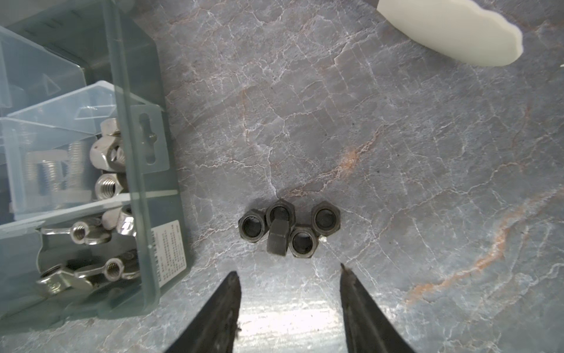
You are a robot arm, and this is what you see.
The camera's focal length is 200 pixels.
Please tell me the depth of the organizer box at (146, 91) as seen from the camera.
Depth: 146 mm.

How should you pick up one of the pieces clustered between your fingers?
Close your fingertips gently on opposite sides of a single piece, taking care not to knock its neighbours away.

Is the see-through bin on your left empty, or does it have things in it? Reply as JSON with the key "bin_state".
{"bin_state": "has things in it"}

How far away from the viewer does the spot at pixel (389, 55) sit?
The spot at pixel (389, 55) sits about 151 mm away.

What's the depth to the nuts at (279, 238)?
Approximately 124 mm.

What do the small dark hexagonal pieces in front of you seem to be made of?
They seem to be made of dark metal.

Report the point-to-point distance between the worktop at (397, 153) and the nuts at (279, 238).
I get 102 mm.

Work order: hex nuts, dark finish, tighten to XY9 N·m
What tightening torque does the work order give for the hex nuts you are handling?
The work order gives a tightening torque of XY9 N·m.

